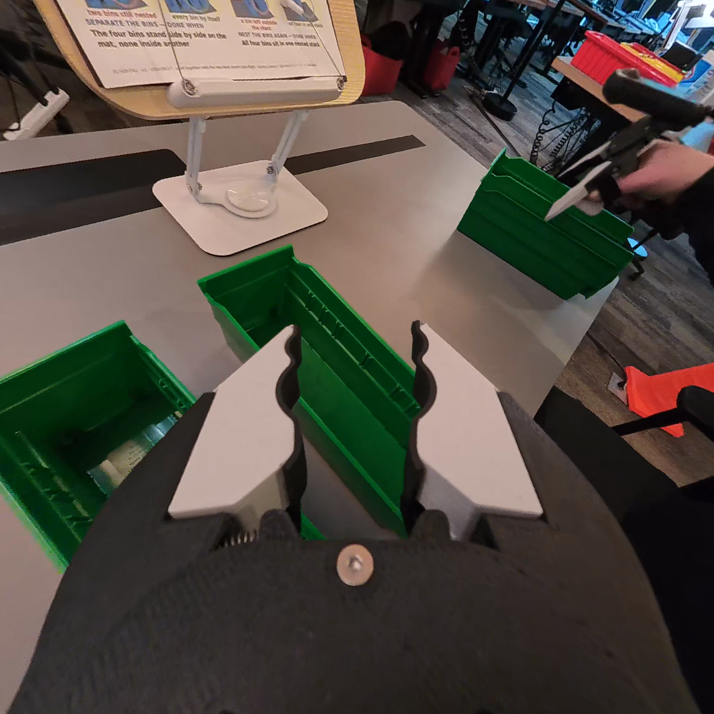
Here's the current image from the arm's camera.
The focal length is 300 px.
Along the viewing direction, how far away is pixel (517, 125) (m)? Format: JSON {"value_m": 3.192}
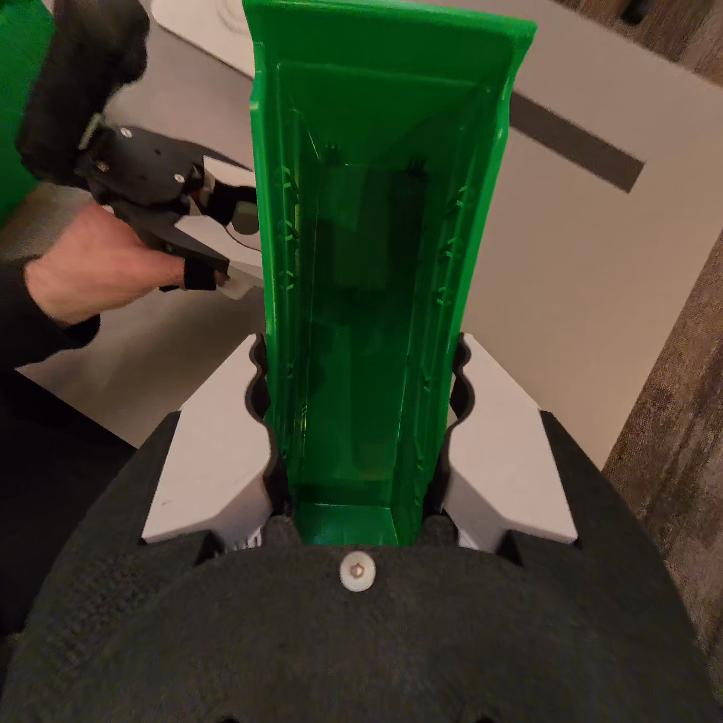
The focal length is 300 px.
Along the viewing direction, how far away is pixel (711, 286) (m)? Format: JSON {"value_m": 1.059}
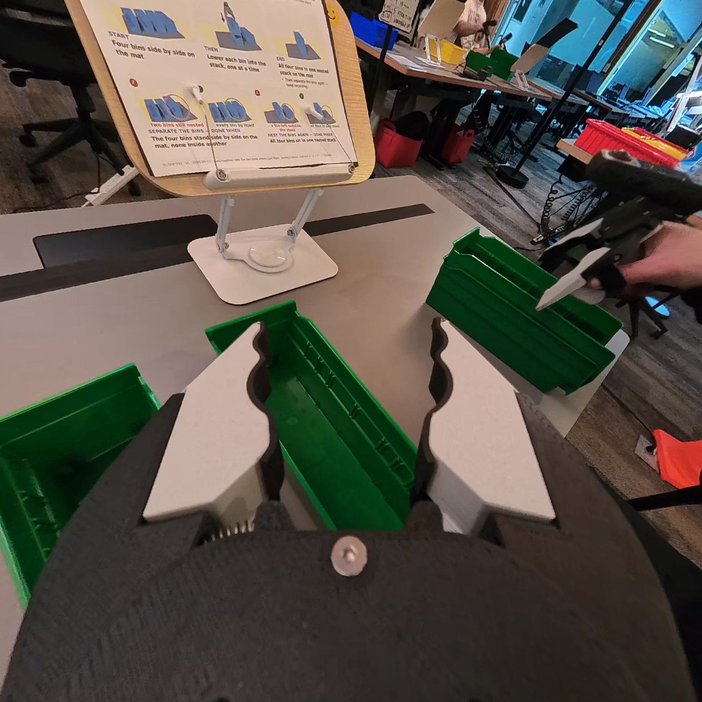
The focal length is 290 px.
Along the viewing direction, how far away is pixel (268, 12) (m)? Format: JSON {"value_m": 0.354}
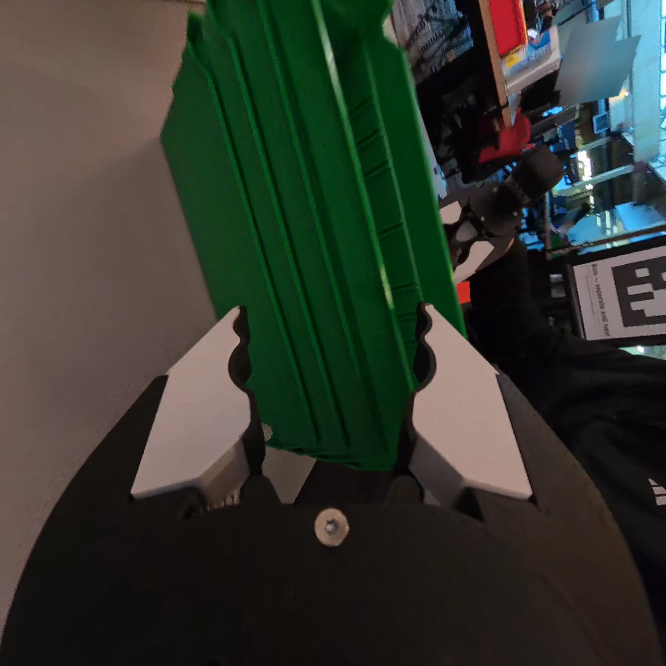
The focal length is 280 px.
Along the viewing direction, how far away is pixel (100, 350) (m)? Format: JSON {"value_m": 0.194}
